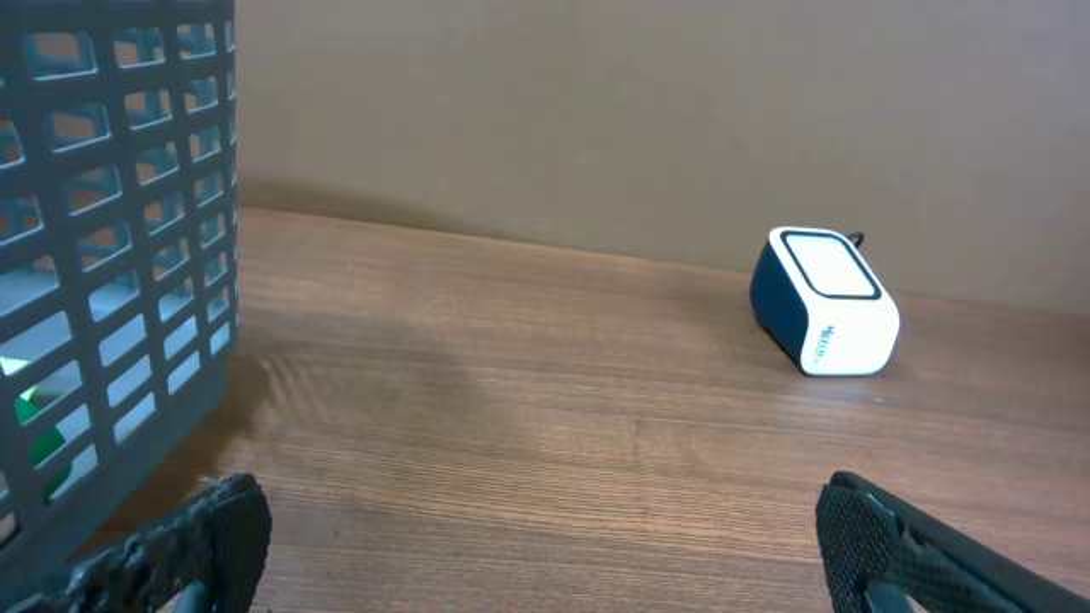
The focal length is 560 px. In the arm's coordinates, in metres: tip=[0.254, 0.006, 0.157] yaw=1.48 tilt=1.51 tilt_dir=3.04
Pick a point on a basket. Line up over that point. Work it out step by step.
Basket: pixel (120, 254)
Spot straight below the gripper: below the image
Error right in the image: about -0.168 m
Error up in the image: about 0.137 m
Image right, in the arm's axes = (cos(yaw), sin(yaw)) = (cos(1.48), sin(1.48)) = (0.091, 0.996)
Image up, in the arm's axes = (-sin(yaw), cos(yaw)) = (-0.996, 0.091)
Move = error right * image right + error up * image up = -0.168 * (0.091, 0.996) + 0.137 * (-0.996, 0.091) = (-0.152, -0.155) m
Goal = tip + move = (0.254, 0.006) + (-0.152, -0.155) = (0.102, -0.149) m
Length of the move = sqrt((-0.152)^2 + (-0.155)^2) = 0.217 m
Lined up already (within 0.02 m)? 0.217 >= 0.02, so no
